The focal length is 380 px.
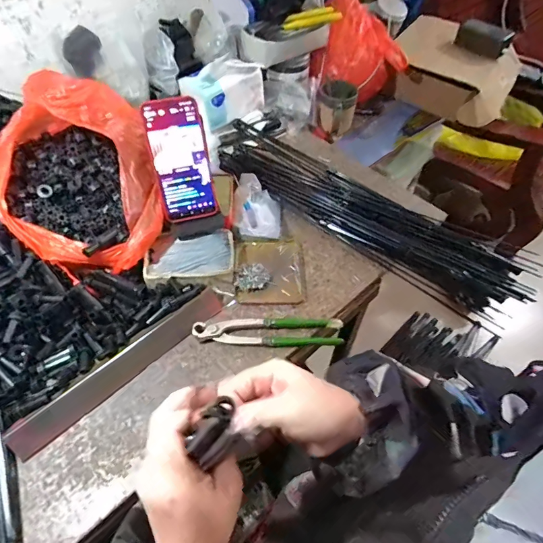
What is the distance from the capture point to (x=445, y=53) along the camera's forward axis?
3.825 feet

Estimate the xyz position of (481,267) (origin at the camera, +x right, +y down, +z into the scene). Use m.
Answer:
(0.314, -0.007, 0.568)

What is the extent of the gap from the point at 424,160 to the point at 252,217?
30.25 inches

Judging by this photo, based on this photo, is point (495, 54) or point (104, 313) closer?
point (104, 313)

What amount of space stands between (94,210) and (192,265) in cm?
15.5

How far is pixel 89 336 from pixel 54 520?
0.20 metres

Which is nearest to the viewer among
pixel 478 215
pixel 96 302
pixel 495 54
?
pixel 96 302

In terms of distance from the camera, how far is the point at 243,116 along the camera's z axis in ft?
2.58

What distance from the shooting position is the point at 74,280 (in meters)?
0.51

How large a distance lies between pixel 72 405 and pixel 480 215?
164.9cm

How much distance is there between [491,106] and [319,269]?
1112 mm

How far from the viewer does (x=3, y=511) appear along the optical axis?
1.262 feet

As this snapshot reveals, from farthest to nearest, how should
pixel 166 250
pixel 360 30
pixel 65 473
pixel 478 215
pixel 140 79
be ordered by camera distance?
1. pixel 478 215
2. pixel 360 30
3. pixel 140 79
4. pixel 166 250
5. pixel 65 473

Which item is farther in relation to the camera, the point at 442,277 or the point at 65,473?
the point at 442,277

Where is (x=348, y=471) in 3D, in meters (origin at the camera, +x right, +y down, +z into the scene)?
(0.059, 0.153, 0.291)

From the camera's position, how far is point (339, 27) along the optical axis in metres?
0.85

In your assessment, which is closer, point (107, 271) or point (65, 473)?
point (65, 473)

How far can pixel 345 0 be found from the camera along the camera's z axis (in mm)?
870

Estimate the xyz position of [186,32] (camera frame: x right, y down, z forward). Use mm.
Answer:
(-175, -491, 779)

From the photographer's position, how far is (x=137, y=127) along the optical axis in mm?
543

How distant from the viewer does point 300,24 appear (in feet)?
2.65

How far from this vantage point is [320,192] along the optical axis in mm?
669

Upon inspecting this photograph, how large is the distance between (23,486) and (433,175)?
65.30 inches
